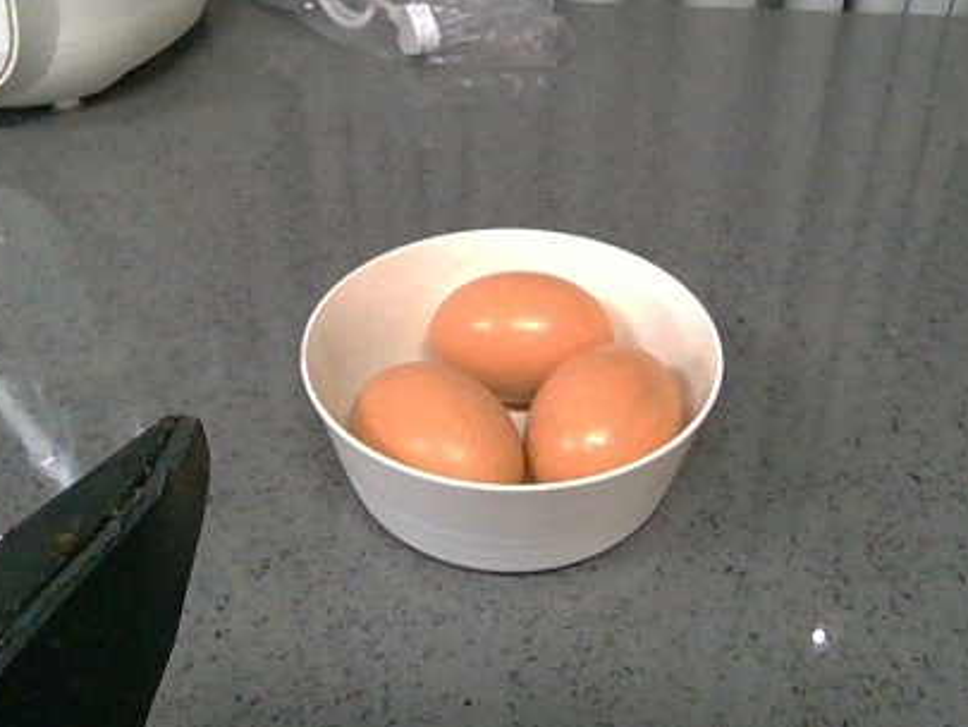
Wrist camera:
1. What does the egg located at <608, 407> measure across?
That'd be about 4.4 cm.
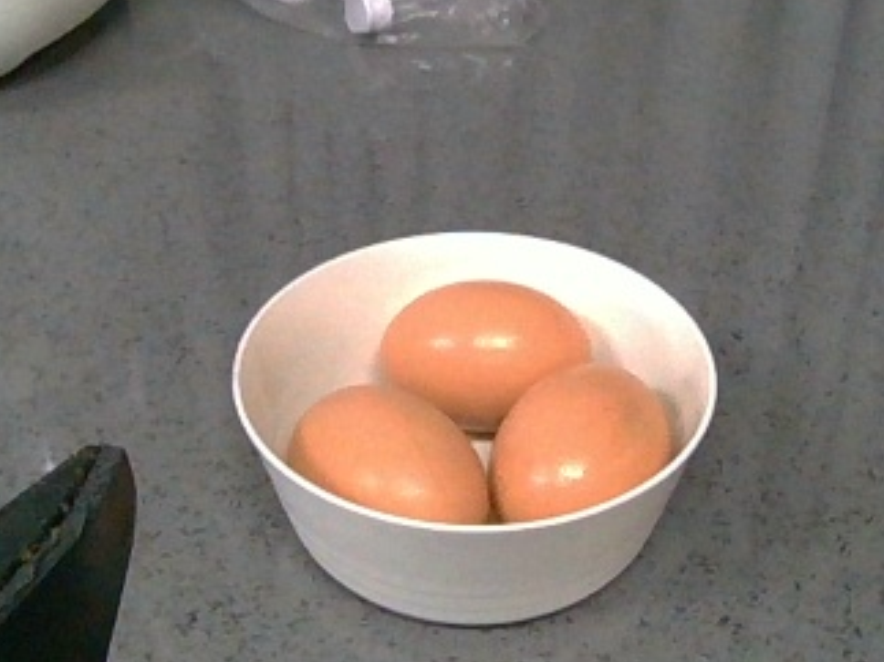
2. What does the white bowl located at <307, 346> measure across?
That'd be about 11.0 cm.
